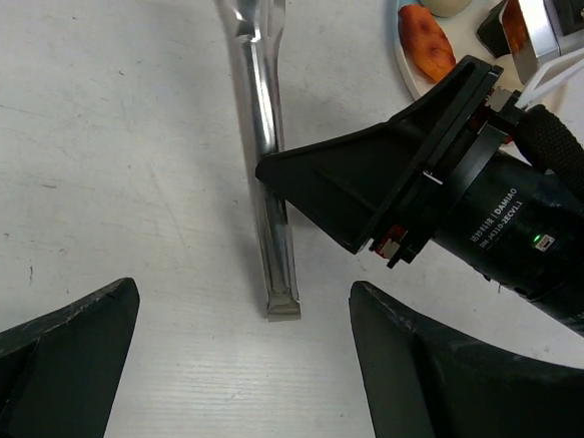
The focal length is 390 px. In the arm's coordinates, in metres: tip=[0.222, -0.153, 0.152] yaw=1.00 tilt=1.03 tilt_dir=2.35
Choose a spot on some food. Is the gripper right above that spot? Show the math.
Food: pixel (425, 42)
Spot straight below the gripper: (182, 287)
Error right in the picture: about 0.192 m
Error up in the picture: about 0.206 m
Picture right, in the arm's axes = (cos(yaw), sin(yaw)) = (cos(1.00), sin(1.00)) = (0.540, 0.841)
Picture up, in the arm's axes = (-sin(yaw), cos(yaw)) = (-0.841, 0.540)
Move = error right * picture right + error up * picture up = 0.192 * (0.540, 0.841) + 0.206 * (-0.841, 0.540) = (-0.070, 0.273) m
Target = tip + move = (0.222, -0.153) + (-0.070, 0.273) = (0.152, 0.120) m
Distance to move = sqrt((-0.070)^2 + 0.273^2) = 0.282 m
Lined up (within 0.02 m)? 0.282 >= 0.02, so no
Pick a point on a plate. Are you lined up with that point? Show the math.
Plate: pixel (460, 29)
Spot straight below the gripper: (182, 287)
Error right in the picture: about 0.251 m
Error up in the picture: about 0.242 m
Picture right, in the arm's axes = (cos(yaw), sin(yaw)) = (cos(1.00), sin(1.00)) = (0.540, 0.841)
Picture up, in the arm's axes = (-sin(yaw), cos(yaw)) = (-0.841, 0.540)
Move = error right * picture right + error up * picture up = 0.251 * (0.540, 0.841) + 0.242 * (-0.841, 0.540) = (-0.068, 0.342) m
Target = tip + move = (0.222, -0.153) + (-0.068, 0.342) = (0.154, 0.189) m
Distance to move = sqrt((-0.068)^2 + 0.342^2) = 0.349 m
Lined up (within 0.02 m)? 0.349 >= 0.02, so no
